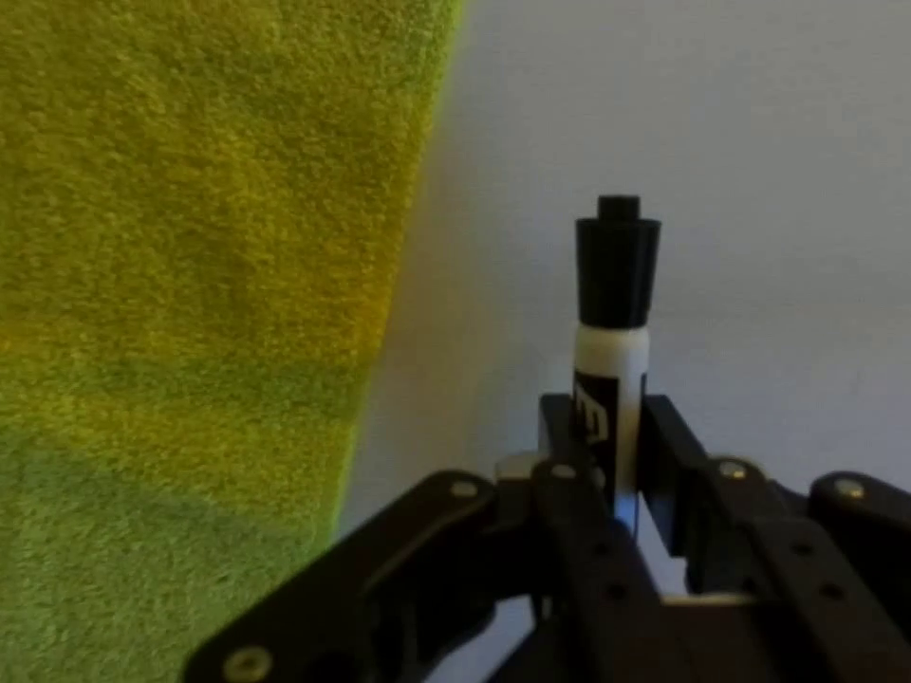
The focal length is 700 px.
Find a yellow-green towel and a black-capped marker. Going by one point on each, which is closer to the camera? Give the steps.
Yellow-green towel: at (108, 238), depth ≈ 17.4 cm
Black-capped marker: at (616, 276), depth ≈ 14.3 cm
Comparison: 14.3 < 17.4
Closer to the camera: black-capped marker
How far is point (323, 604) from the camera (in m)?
0.092
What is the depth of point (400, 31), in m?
0.170
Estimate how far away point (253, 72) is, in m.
0.169
